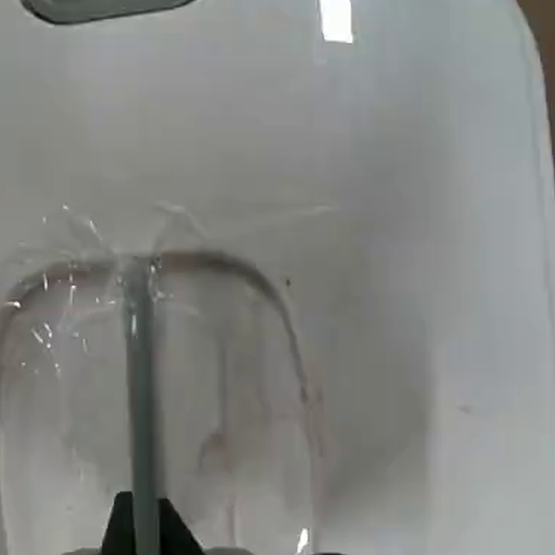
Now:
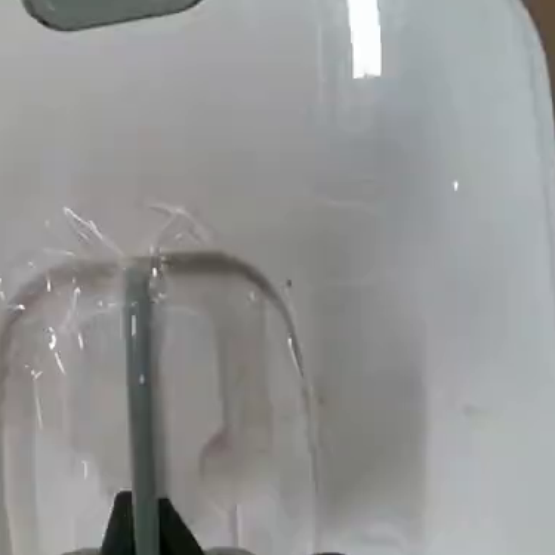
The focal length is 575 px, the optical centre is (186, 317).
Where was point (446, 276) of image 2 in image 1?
out of view
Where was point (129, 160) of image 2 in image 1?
out of view
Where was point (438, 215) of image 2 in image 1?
out of view
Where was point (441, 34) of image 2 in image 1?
out of view
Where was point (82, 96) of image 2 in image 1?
out of view
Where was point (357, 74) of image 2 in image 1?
out of view
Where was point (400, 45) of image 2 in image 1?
out of view
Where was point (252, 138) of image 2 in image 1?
out of view
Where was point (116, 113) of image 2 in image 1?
out of view
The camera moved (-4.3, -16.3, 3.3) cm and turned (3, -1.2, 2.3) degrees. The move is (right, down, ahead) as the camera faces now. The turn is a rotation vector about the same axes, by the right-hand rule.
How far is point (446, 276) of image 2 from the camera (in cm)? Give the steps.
Match in image 1: out of view, so can't triangulate
Depth by eye ≈ 19.4 cm
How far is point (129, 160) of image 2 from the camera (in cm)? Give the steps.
Match in image 1: out of view, so can't triangulate
Depth by eye ≈ 21.6 cm
